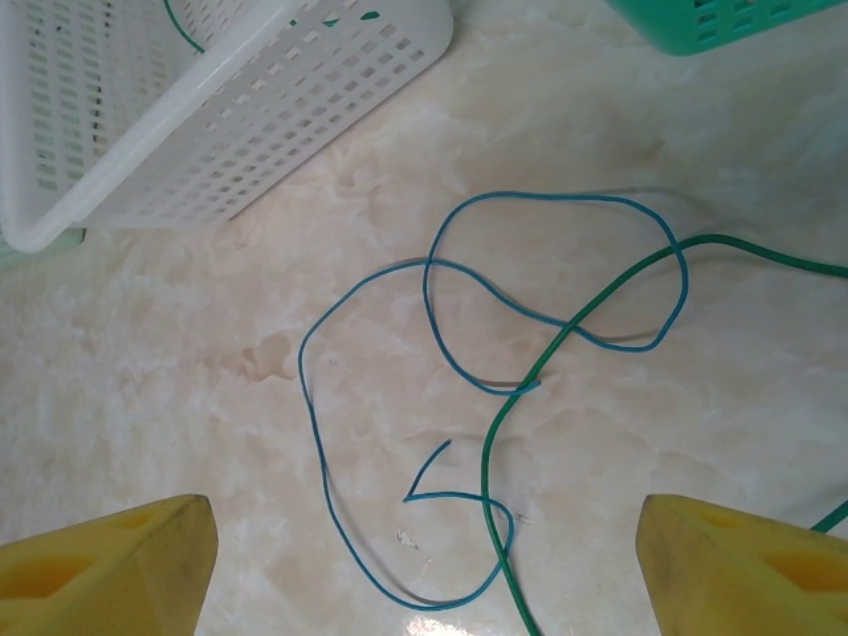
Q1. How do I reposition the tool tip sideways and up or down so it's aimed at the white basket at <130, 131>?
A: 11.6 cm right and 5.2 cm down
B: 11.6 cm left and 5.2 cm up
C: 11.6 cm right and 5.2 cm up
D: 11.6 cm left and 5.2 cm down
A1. B

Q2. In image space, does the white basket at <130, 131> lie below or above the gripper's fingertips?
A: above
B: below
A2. A

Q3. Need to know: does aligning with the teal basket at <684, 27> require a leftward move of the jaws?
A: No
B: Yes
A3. A

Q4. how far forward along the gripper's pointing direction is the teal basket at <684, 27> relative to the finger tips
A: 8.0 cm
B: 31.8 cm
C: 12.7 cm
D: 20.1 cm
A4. C

